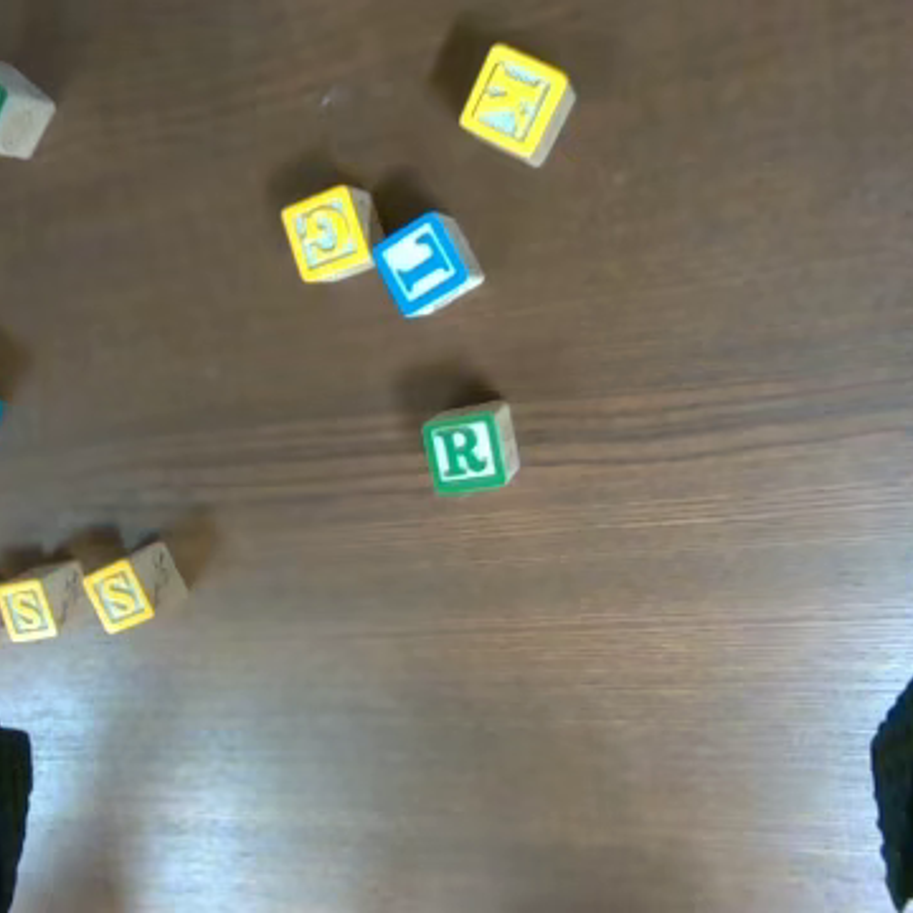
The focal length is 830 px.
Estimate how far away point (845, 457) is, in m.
0.32
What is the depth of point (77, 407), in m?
0.41
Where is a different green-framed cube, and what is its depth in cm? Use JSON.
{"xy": [472, 447], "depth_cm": 32.9}
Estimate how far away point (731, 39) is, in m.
0.30
